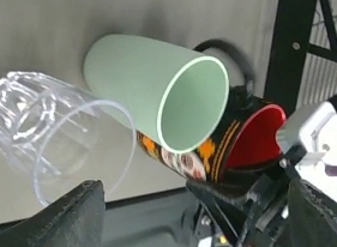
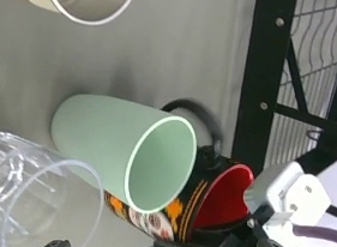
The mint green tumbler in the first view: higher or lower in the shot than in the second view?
higher
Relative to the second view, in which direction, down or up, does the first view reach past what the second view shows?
down
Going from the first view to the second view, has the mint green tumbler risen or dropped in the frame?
dropped
